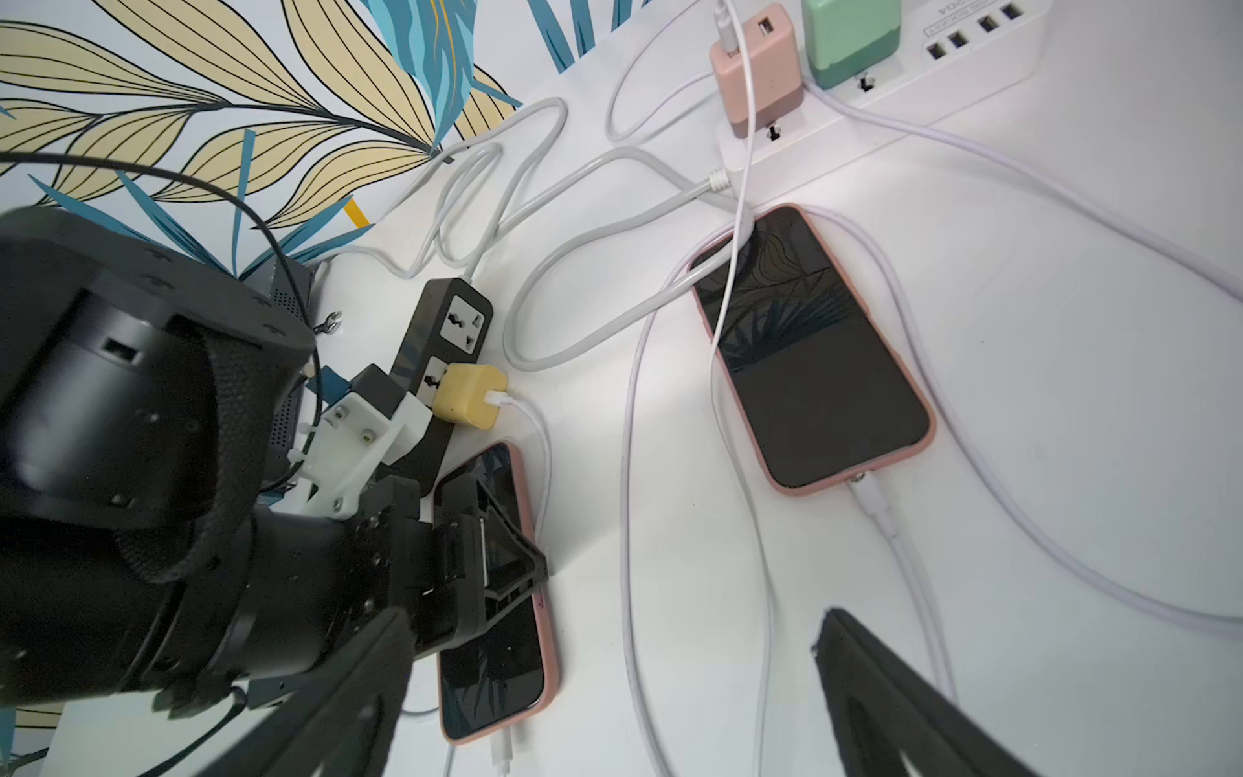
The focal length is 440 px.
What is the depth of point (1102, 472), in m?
0.16
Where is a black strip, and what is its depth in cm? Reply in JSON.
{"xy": [450, 337], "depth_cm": 33.6}
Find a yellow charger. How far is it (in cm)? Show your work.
Location: (468, 397)
Edges: (460, 424), (479, 365)
Size in the image = sqrt((479 - 460)**2 + (424 - 365)**2) = 62 px
Real size ~ 4.2 cm
Distance from the camera = focal length * real size / size in the image = 440 * 4.2 / 62 = 29.8 cm
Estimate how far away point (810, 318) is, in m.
0.23
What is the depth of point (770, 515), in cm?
21.1
